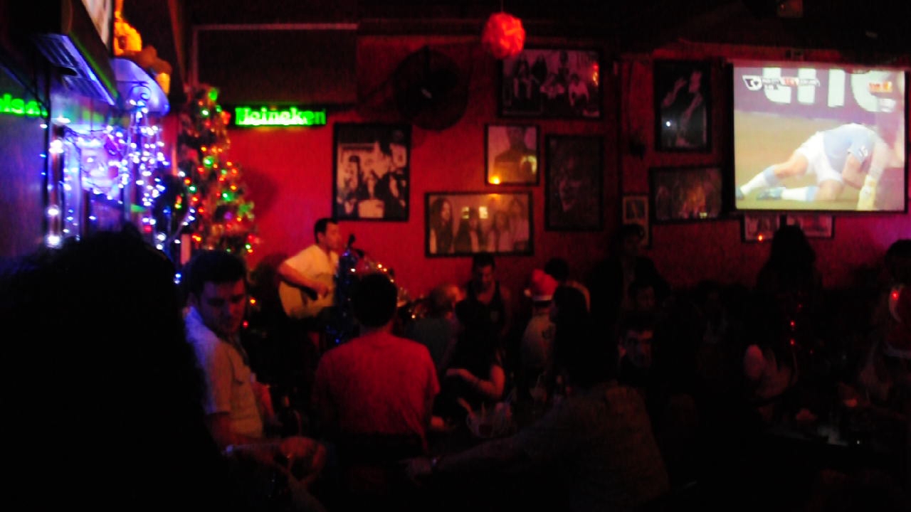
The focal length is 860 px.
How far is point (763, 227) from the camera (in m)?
7.922
